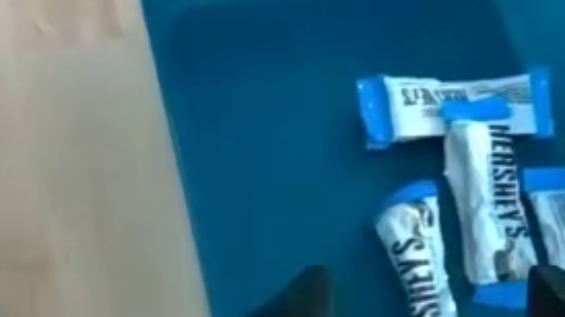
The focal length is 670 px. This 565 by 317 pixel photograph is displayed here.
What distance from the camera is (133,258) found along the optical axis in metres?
0.27

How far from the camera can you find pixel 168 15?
0.32 meters

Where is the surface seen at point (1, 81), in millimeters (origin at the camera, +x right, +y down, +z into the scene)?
(-115, -32, 301)

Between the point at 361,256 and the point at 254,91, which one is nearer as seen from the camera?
the point at 361,256

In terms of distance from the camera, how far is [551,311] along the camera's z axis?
0.09 meters

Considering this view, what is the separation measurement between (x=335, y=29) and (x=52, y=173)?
0.14 m

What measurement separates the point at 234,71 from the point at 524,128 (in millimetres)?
133

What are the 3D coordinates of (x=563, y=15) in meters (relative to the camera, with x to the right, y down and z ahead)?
(0.128, -0.065, 0.293)

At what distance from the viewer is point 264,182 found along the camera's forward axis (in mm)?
288

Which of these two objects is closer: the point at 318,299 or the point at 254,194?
the point at 318,299

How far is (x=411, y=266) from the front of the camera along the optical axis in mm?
251

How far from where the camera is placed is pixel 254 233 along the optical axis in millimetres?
278

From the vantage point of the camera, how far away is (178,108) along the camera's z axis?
30.0cm

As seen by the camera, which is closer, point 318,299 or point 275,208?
point 318,299

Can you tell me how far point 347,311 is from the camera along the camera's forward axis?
0.874 ft

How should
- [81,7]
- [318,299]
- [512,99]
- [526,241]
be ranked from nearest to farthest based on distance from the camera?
[318,299], [526,241], [512,99], [81,7]

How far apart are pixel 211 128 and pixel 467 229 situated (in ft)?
0.38

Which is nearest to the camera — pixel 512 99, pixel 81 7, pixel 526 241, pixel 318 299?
pixel 318 299

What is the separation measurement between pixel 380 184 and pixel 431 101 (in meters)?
0.04

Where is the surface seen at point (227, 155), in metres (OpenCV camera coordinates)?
(-0.022, -0.001, 0.293)

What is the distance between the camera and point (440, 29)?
32.8 cm

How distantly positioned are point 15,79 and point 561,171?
0.24m

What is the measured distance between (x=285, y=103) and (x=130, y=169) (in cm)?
7.1
